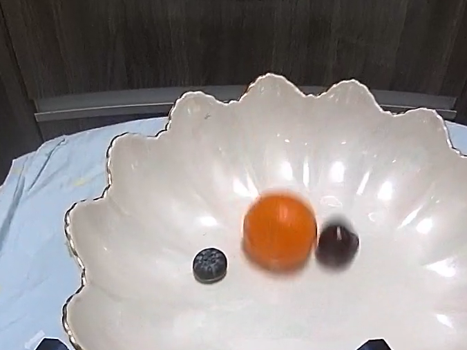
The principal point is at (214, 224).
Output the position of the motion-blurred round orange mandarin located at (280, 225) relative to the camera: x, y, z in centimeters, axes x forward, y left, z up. (24.8, -4.0, 0.4)
